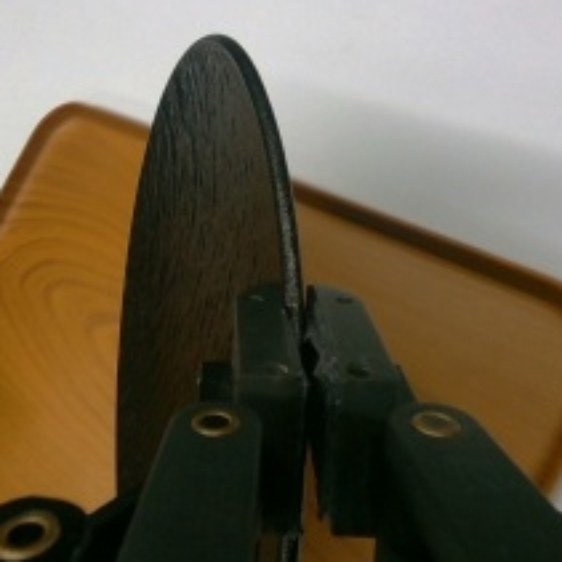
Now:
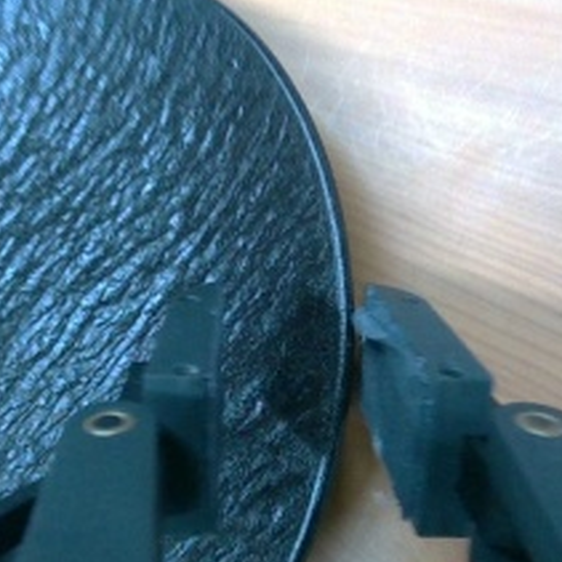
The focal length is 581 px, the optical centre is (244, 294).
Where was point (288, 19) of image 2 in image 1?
[363, 274]
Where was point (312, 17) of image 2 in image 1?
[377, 276]
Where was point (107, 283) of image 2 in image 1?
hidden
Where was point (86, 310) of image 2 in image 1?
hidden
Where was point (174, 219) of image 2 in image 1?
hidden
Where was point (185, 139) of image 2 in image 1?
hidden
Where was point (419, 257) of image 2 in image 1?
hidden
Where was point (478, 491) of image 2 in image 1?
on the gripper
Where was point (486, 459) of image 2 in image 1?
on the gripper
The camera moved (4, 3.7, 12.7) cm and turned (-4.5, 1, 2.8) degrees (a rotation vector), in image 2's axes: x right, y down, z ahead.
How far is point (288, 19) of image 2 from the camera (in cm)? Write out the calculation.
Match in image 1: (363, 274)
Lens distortion: small
Corrected for the turn = (363, 274) rotated by (4.5, -1, -2.8) degrees = (351, 223)
Shift in y = 223 − 19 = 204 px
Pixels from centre = 223 − 294 = -71 px
Depth = (focal length × move down − pixels from centre × move ahead) ÷ shift = (581 × 3.7 − (-71) × 12.7) ÷ 204 = (2149.7 − (-901.7)) ÷ 204 = 3051.4 ÷ 204 = 15.0 cm
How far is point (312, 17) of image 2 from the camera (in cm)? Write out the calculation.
Match in image 1: (377, 276)
Lens distortion: small
Corrected for the turn = (377, 276) rotated by (4.5, -1, -2.8) degrees = (365, 224)
Shift in y = 224 − 17 = 207 px
Pixels from centre = 224 − 294 = -70 px
Depth = (focal length × move down − pixels from centre × move ahead) ÷ shift = (581 × 3.7 − (-70) × 12.7) ÷ 207 = (2149.7 − (-889)) ÷ 207 = 3038.7 ÷ 207 = 14.7 cm
